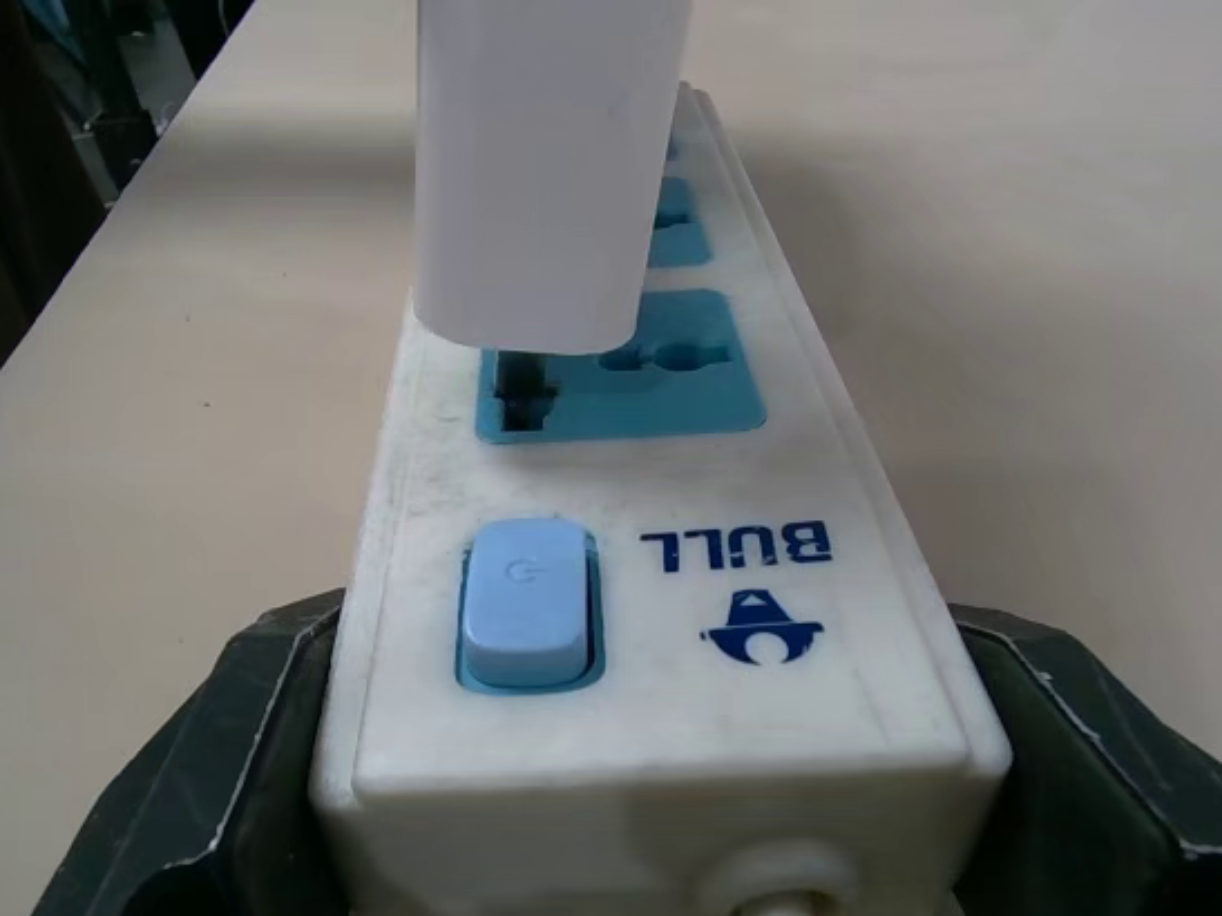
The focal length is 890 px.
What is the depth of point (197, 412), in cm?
16.4
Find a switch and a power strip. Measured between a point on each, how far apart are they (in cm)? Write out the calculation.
Switch: pixel (523, 597), depth ≈ 7.3 cm
Power strip: pixel (783, 727), depth ≈ 6.7 cm
Offset across the image ≈ 2.2 cm
Depth offset = 7.3 − 6.7 = 0.6 cm
Straight-line distance = √(offset across the image² + depth offset²) = √(2.2² + 0.6²) = 2.3 cm
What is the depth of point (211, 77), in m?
0.354
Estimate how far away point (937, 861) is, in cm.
7.2
